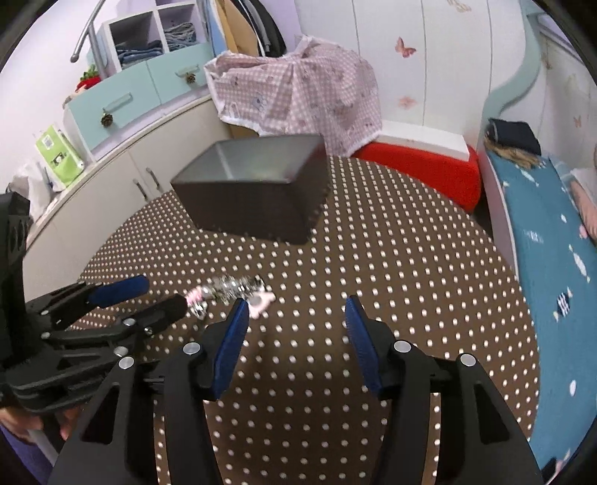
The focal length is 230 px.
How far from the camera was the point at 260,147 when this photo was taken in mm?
221

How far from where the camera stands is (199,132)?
2.848ft

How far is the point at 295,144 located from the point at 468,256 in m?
0.194

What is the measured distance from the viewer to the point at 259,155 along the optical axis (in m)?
0.206

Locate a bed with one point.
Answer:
[552,261]

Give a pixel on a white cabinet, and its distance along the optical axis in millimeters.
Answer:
(123, 175), 643 millimeters

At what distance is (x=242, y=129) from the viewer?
3.145 ft

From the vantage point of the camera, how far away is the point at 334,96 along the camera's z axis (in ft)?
2.631

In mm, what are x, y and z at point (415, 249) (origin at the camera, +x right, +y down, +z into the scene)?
(107, 0, 184)

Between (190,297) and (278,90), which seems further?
(278,90)

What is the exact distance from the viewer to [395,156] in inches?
41.85

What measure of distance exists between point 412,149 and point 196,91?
1.123 m

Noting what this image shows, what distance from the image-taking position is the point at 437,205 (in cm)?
21.3

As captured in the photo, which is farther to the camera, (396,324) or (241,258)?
(241,258)

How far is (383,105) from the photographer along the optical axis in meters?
1.166

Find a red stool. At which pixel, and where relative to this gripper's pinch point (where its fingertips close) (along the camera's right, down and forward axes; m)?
[421,168], offset (0.666, -0.461, 0.895)

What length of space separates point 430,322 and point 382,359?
0.096m

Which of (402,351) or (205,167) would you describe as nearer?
(402,351)

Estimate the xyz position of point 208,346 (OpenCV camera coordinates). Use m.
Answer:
(-0.033, 0.037, 0.079)

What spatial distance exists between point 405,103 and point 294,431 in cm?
154.9
